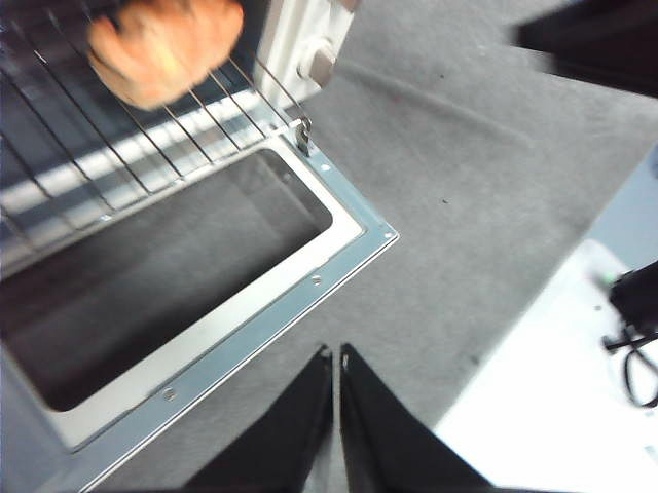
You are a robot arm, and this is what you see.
[request] Report the point-to-point distance between the point at column 543, row 119 and the grey table at column 463, row 205. Give it in inches. Format: JSON
[reply] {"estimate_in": 8.5}
[request] Tell me how far into the scene the grey table at column 463, row 205 sits, measured from the camera. Give it in inches. Format: JSON
[reply] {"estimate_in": 19.1}
[request] Tell me by how much the point at column 337, row 71 is farther from the camera than the point at column 400, row 289. Give it in inches. Format: JSON
[reply] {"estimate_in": 3.9}
[request] Looking at this photo, what's the depth of the point at column 158, row 367 (inches)? Format: JSON
[reply] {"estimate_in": 10.9}
[request] is the point at column 236, row 242 nearer to camera compared to the point at column 543, row 119
Format: JSON
[reply] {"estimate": true}
[request] Give the depth of the point at column 421, row 371 relative to the camera. Give it in inches. Format: JSON
[reply] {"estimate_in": 15.1}
[request] What's the depth to the point at column 294, row 282 (inches)? Format: JSON
[reply] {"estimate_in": 13.1}
